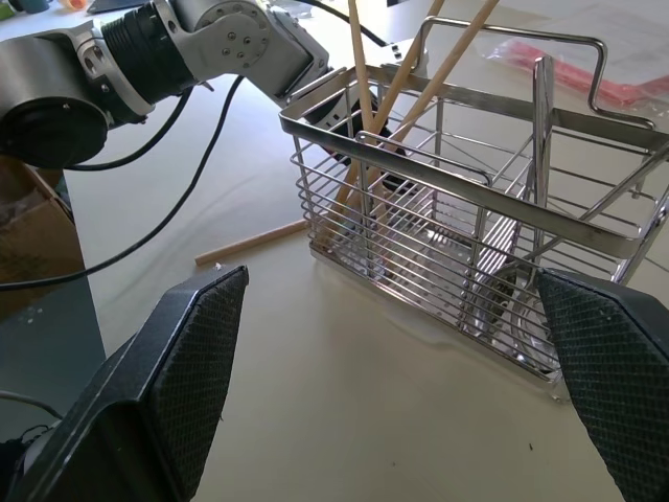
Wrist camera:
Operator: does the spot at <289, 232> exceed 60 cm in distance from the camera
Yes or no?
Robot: No
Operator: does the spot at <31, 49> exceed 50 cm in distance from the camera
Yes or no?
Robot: No
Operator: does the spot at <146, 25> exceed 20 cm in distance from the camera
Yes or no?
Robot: Yes
